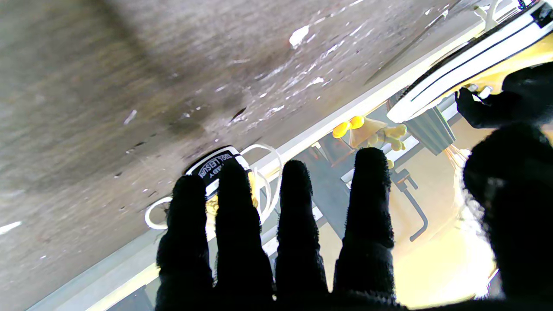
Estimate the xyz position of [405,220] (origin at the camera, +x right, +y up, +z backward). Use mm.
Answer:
(290, -137, -521)

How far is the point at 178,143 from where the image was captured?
0.150m

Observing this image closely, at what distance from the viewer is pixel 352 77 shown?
290 millimetres

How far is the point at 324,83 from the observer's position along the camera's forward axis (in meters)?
0.239

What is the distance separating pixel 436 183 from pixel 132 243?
658 mm

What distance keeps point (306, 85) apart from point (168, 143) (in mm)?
126

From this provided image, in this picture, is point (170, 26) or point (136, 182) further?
point (136, 182)

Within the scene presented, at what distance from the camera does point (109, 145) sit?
10.2 cm

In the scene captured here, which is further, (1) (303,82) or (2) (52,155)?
(1) (303,82)

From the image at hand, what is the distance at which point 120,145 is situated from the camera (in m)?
0.107

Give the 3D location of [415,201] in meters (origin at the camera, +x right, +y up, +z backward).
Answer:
(0.317, -0.095, -0.529)

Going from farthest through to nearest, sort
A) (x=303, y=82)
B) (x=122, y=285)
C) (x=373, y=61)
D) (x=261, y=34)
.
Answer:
(x=122, y=285) → (x=373, y=61) → (x=303, y=82) → (x=261, y=34)

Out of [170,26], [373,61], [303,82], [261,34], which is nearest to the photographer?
[170,26]

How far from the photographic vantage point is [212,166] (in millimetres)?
213

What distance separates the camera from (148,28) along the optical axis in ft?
0.200

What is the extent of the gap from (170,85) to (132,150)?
0.051 meters

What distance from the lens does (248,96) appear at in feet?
0.491

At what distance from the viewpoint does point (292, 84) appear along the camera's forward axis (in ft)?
0.593

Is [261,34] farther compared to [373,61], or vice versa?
[373,61]

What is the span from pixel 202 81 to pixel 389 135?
54.1 cm

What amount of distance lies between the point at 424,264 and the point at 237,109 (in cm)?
55.2

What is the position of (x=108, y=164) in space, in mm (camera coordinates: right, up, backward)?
(-83, -3, -118)

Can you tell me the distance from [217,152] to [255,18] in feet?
0.491
